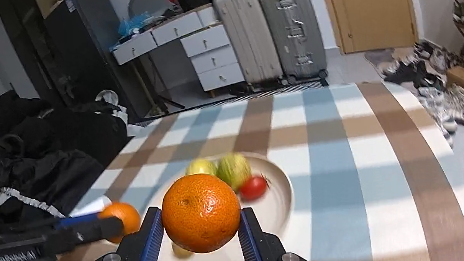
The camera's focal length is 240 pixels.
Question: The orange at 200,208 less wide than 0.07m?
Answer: yes

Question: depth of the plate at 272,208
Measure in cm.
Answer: 26.6cm

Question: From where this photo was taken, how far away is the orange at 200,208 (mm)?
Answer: 111mm

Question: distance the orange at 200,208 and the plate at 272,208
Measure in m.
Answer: 0.181m

